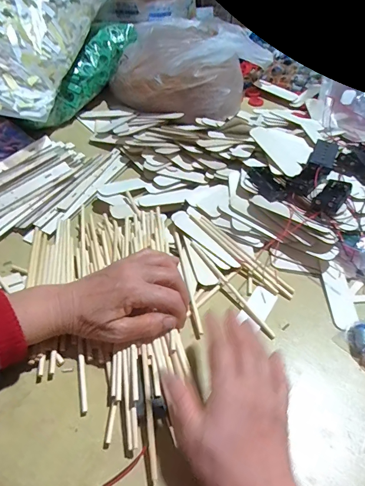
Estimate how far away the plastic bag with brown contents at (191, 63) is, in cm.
68.8
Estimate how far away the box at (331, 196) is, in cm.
44.9
